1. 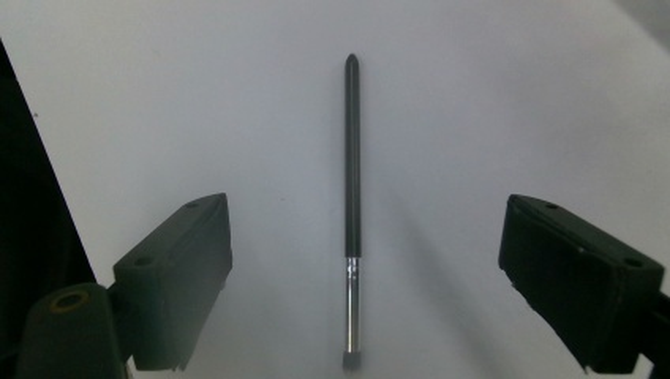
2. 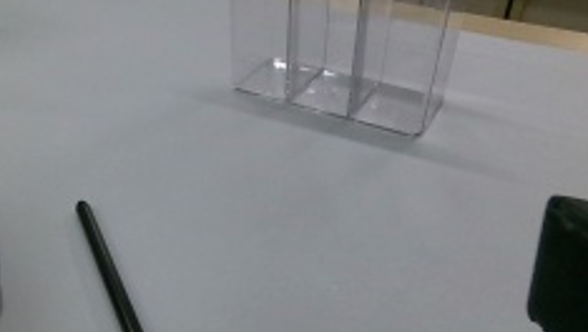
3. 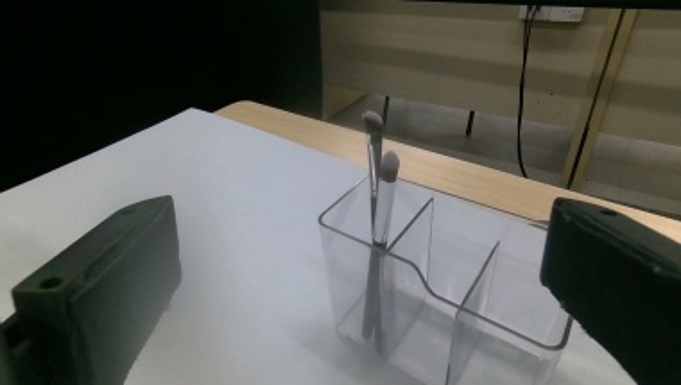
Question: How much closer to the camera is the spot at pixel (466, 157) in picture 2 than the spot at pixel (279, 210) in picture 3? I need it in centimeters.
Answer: 7.6

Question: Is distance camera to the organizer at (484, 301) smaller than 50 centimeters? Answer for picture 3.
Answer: yes

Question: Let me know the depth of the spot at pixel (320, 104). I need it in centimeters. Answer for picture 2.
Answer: 34.3

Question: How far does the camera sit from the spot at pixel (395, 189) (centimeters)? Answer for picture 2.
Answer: 28.7

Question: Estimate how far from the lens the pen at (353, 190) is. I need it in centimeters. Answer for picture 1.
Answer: 16.4

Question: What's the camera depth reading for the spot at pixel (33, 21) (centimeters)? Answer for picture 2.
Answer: 46.1

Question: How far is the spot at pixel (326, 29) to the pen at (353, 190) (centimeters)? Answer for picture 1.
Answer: 9.0

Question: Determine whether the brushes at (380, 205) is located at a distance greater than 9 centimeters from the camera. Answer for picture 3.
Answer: yes

